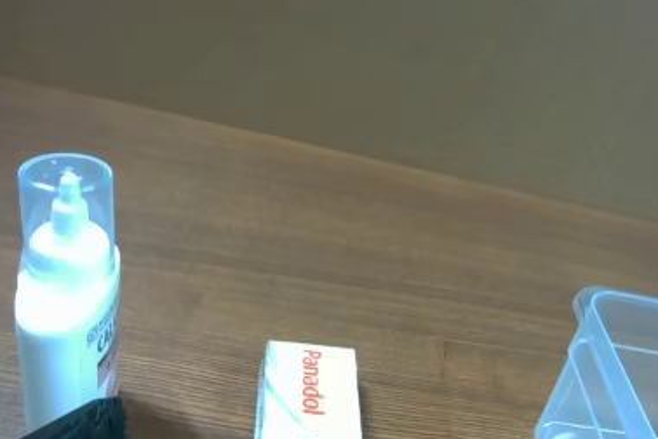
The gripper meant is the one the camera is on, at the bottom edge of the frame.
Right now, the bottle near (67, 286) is 15.7 centimetres from the gripper tips.
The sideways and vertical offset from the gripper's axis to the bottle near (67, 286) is 11.8 centimetres left and 3.4 centimetres down.
